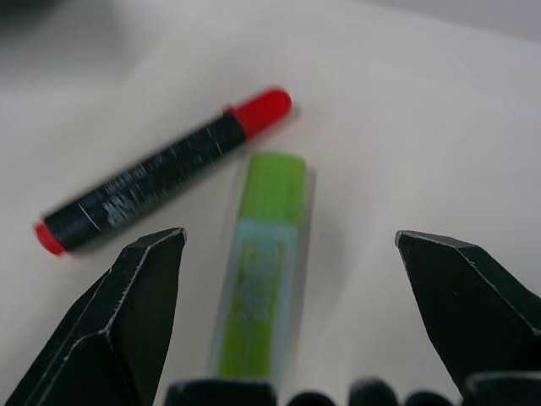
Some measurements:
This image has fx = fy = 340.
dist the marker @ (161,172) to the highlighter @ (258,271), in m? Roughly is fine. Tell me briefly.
As the crow flies, the marker @ (161,172) to the highlighter @ (258,271) is 0.06 m.
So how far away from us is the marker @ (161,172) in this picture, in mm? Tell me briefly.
The camera is separated from the marker @ (161,172) by 146 mm.
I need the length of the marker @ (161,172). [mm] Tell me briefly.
The physical length of the marker @ (161,172) comes to roughly 129 mm.
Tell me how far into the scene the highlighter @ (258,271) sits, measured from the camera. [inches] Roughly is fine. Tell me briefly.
The camera sees the highlighter @ (258,271) at a depth of 5 in.
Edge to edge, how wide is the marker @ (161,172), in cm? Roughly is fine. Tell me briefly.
A gripper closing on the marker @ (161,172) needs an opening of about 2 cm.
